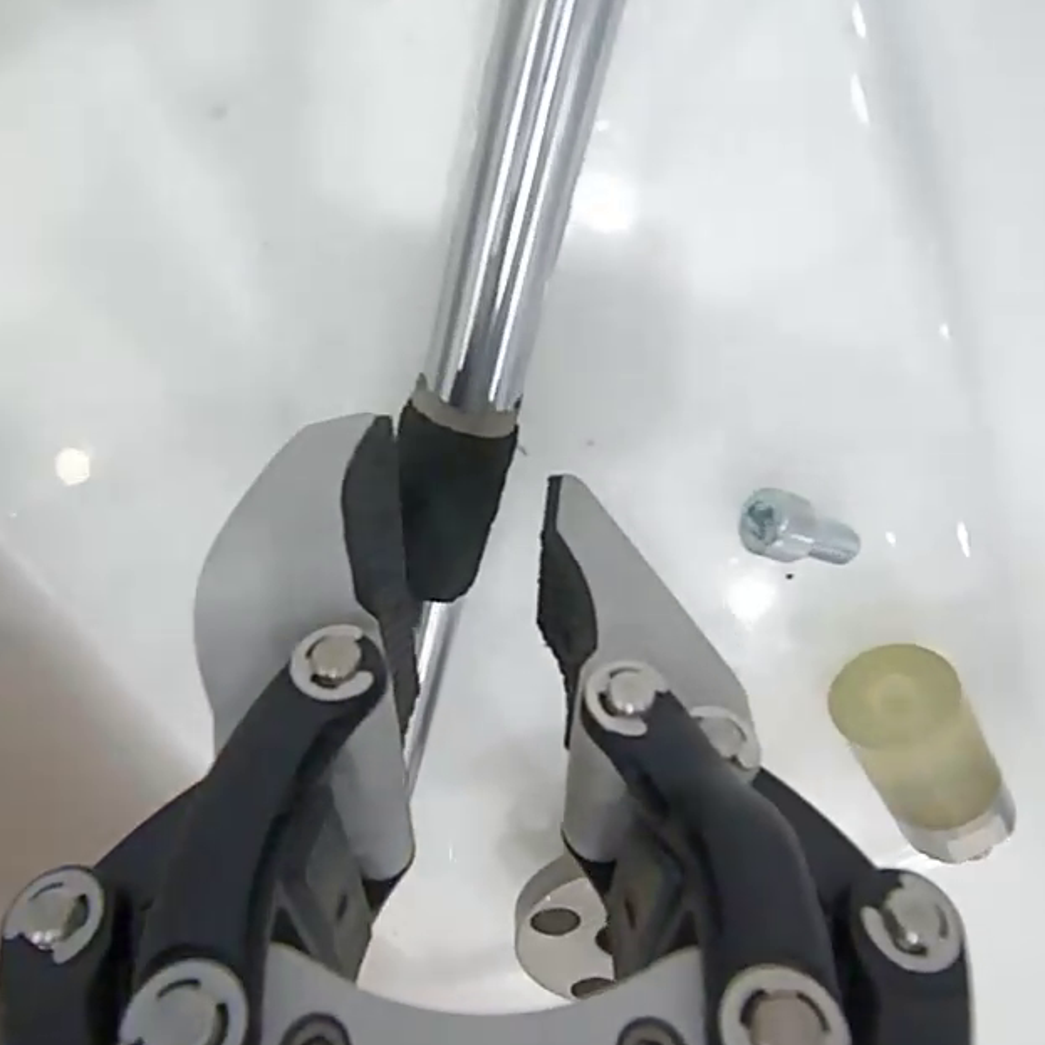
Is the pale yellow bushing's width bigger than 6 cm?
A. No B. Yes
A
